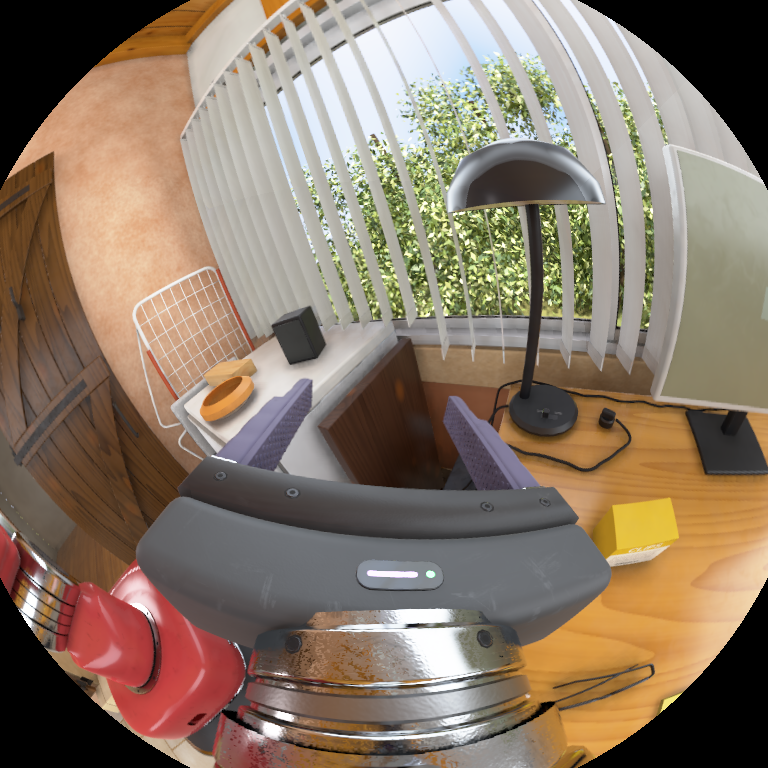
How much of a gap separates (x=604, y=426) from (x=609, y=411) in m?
0.030

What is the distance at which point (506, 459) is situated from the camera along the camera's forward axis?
0.118 meters

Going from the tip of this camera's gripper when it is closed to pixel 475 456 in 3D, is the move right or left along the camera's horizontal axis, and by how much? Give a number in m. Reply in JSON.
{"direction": "right", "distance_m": 0.057}

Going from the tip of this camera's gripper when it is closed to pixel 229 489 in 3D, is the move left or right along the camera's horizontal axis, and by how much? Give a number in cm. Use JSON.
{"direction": "left", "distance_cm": 4.1}

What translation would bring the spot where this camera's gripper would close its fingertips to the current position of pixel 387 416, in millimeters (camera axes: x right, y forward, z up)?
(13, 492, -74)

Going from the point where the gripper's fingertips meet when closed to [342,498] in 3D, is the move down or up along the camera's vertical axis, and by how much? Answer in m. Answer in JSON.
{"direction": "down", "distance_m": 0.018}

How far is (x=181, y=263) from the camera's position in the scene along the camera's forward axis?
81.9 cm

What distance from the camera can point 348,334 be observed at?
799 mm

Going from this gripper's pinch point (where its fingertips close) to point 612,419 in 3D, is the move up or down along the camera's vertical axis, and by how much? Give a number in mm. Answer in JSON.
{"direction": "down", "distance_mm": 52}

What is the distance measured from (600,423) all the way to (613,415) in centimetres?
3.3

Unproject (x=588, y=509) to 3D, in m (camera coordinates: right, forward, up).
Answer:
(0.304, 0.268, -0.187)

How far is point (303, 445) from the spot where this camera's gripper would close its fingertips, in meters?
0.404

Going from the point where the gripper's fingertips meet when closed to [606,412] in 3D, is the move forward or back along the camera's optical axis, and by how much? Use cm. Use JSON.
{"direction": "forward", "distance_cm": 14.8}

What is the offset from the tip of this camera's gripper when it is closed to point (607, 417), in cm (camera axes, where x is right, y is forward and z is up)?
(42.2, 14.8, -4.9)

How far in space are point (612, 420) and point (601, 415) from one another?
0.085 ft

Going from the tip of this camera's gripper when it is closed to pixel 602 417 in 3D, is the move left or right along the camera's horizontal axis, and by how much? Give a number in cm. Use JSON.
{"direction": "right", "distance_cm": 41.6}

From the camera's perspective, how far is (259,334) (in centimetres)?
110.4

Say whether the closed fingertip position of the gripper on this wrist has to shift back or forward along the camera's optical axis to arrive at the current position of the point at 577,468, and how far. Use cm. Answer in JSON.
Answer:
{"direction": "forward", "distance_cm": 11.8}

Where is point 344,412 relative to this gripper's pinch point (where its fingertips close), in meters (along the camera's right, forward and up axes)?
(-0.082, 0.348, -0.048)

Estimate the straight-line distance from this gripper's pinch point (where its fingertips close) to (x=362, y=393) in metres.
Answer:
0.397
